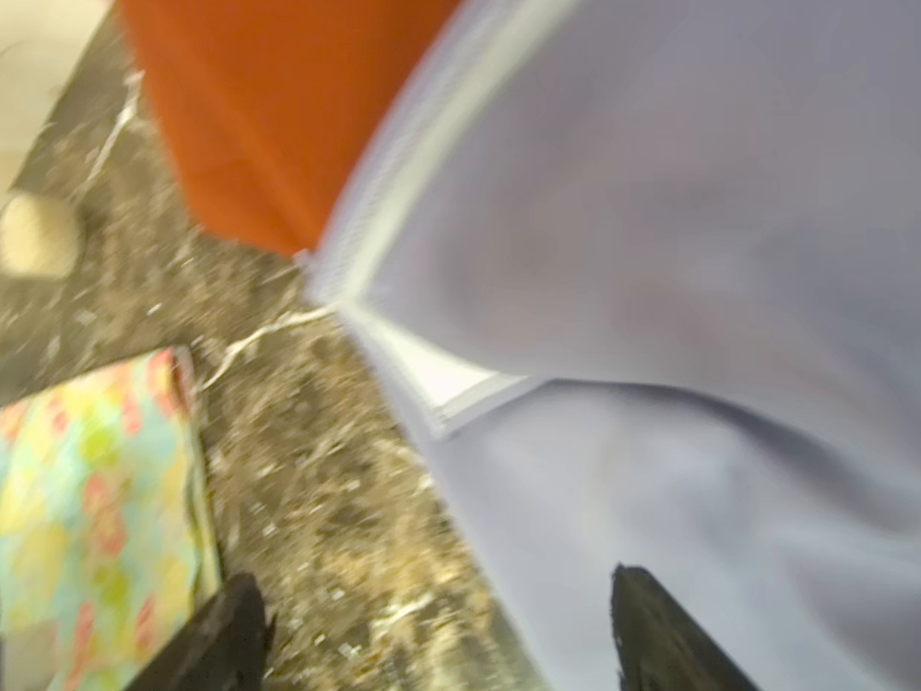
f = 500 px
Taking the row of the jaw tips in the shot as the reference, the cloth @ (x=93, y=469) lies above it.
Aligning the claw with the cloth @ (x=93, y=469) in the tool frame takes 282 mm to the left and 197 mm down.
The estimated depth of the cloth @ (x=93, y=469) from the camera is 404 mm.
